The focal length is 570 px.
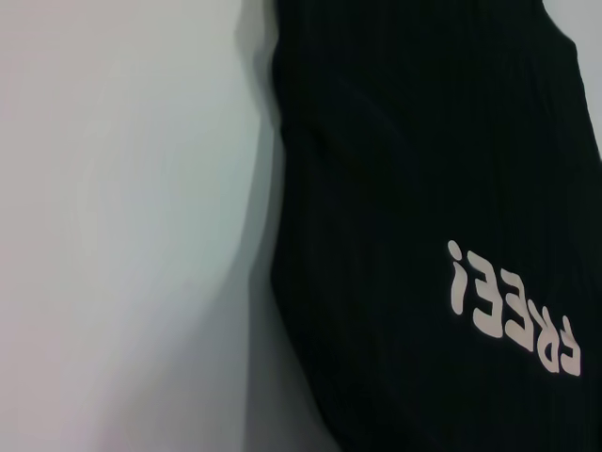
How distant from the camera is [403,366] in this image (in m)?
0.278

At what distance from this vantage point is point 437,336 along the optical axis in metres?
0.311

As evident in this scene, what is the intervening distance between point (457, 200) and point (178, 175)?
0.735 ft

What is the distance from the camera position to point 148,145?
22.0 centimetres

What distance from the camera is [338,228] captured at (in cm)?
27.1

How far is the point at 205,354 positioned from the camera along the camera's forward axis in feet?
0.676

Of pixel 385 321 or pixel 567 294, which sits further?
pixel 567 294

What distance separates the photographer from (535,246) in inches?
17.92

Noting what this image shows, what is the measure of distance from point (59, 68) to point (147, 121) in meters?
0.036

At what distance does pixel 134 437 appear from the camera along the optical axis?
0.178 metres

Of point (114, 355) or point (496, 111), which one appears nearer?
point (114, 355)

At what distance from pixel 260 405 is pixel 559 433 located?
10.04 inches

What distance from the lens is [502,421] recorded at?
0.332 metres

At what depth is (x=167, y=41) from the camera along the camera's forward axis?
0.246 metres

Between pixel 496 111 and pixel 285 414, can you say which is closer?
pixel 285 414

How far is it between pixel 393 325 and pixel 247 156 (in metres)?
0.109

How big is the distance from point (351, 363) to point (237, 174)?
95 mm

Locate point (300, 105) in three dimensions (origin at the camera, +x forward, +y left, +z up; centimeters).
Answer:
(28.8, -0.3, 6.2)

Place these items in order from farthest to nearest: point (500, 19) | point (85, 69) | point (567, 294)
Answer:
point (500, 19)
point (567, 294)
point (85, 69)

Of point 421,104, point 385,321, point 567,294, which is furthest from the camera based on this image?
point 567,294

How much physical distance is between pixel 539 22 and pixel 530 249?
0.361 meters

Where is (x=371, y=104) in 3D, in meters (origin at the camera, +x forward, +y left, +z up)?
(0.334, -0.044, 0.073)

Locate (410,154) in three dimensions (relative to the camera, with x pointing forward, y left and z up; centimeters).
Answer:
(35.7, -7.2, 4.7)
